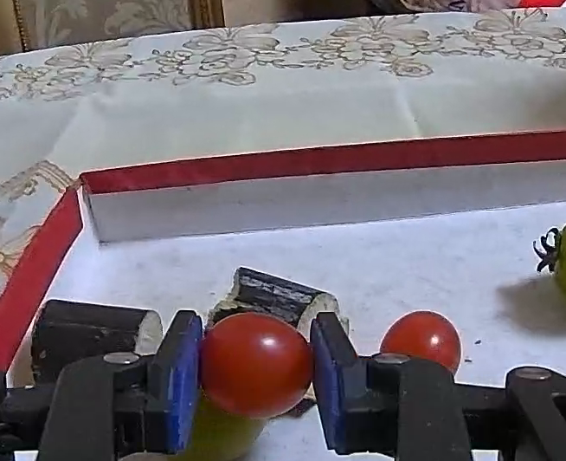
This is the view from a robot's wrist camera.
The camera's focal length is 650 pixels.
What's the distance from my viewpoint to the spot at pixel (x=165, y=432), in cm? Format: JSON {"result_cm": 10.2}
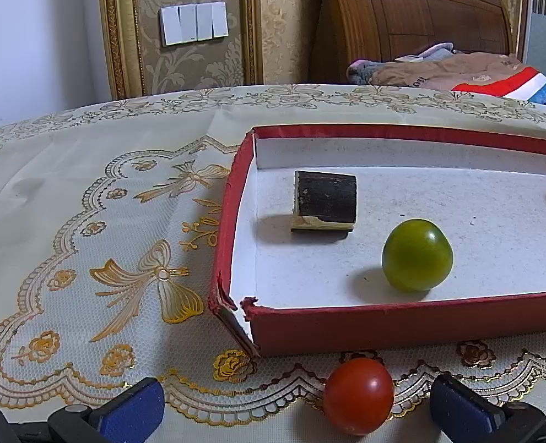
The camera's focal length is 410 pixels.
What's the distance from my viewpoint to the spot at pixel (x=523, y=344), in cm? Format: JSON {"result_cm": 16.2}
